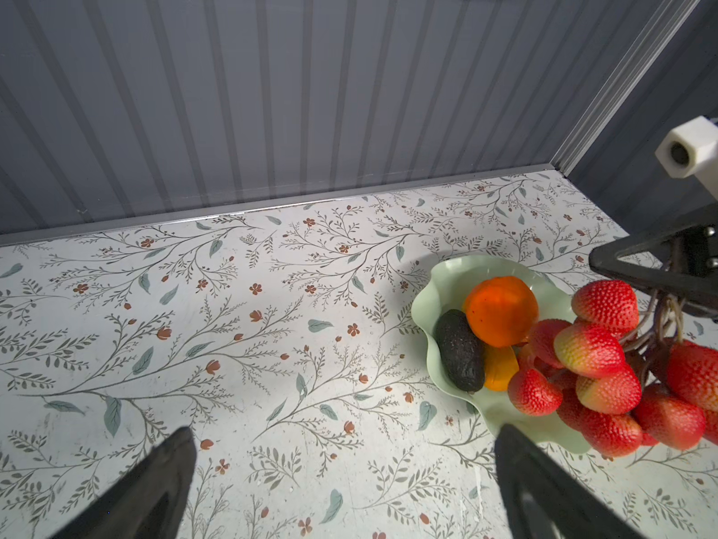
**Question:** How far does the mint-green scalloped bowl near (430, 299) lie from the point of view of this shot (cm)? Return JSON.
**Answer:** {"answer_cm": 37.2}

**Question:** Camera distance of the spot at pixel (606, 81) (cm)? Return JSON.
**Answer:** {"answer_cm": 65.0}

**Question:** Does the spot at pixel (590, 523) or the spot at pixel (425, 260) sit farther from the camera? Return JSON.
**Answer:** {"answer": "spot at pixel (425, 260)"}

